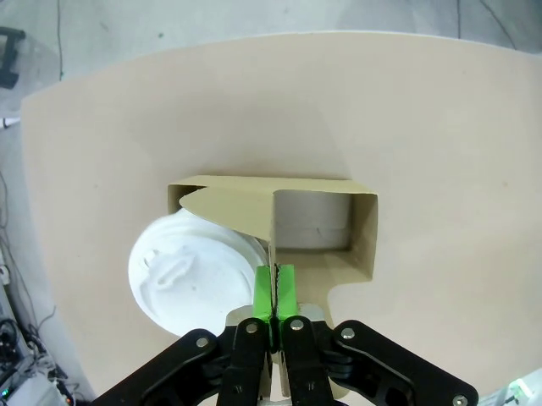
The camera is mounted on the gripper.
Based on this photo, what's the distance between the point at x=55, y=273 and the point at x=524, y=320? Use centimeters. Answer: 77.4
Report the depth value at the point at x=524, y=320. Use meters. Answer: 0.388
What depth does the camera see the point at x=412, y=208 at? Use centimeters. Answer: 34.8
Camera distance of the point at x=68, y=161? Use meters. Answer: 0.332
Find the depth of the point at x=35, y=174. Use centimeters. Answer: 33.3
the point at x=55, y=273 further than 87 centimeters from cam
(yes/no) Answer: No
